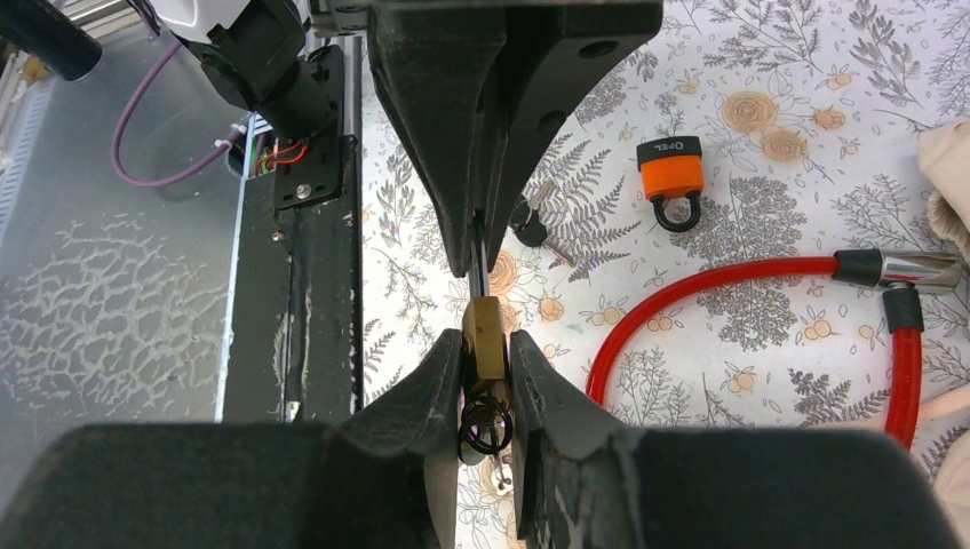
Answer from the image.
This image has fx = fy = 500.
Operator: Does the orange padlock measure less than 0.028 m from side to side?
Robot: No
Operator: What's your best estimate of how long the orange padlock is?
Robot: Roughly 0.071 m
